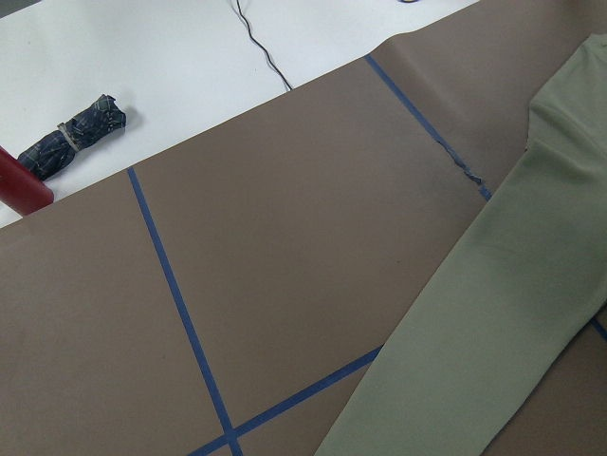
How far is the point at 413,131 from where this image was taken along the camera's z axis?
616mm

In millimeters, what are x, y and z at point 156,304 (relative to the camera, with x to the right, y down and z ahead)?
(-182, 91, 544)

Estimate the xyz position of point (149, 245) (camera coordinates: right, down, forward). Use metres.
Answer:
(-0.204, 0.020, 0.583)

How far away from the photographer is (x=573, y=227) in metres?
0.53

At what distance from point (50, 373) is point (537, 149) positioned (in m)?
0.67

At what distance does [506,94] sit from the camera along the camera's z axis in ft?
2.06

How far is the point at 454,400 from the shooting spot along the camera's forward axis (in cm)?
45.6

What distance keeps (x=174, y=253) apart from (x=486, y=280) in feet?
1.26

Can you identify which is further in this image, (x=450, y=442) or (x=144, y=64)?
(x=144, y=64)

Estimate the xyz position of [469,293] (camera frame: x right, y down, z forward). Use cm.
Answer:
(18.9, 7.1, 50.4)

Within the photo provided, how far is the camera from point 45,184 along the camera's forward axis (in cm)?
78.4

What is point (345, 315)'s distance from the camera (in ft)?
1.67

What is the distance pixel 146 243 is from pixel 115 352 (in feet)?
0.47

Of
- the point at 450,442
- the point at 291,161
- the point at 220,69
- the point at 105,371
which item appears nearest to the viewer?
the point at 450,442

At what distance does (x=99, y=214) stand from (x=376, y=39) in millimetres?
599

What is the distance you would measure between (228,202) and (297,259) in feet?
0.43

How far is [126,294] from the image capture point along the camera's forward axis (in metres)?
0.56

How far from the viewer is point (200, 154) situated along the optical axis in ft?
2.10

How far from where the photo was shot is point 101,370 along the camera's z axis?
51.4 cm

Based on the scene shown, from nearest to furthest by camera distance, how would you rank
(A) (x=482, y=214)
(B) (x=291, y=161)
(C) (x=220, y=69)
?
(A) (x=482, y=214), (B) (x=291, y=161), (C) (x=220, y=69)

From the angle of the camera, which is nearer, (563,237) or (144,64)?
(563,237)

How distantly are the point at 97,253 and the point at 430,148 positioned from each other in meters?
0.47

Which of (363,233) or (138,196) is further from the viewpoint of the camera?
(138,196)
